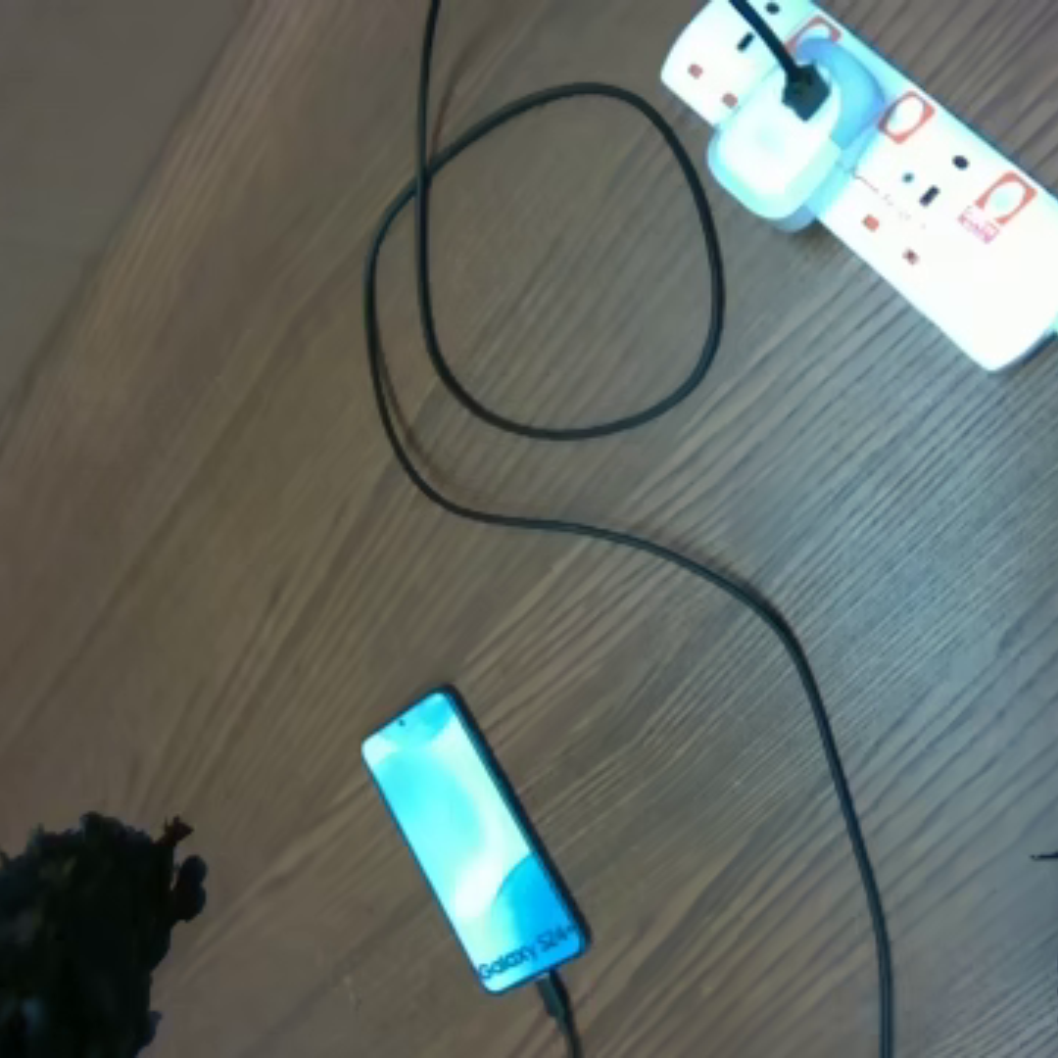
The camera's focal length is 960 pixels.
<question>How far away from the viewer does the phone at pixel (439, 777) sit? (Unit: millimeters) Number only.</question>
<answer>525</answer>
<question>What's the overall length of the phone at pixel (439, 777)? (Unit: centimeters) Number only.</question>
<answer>15.9</answer>
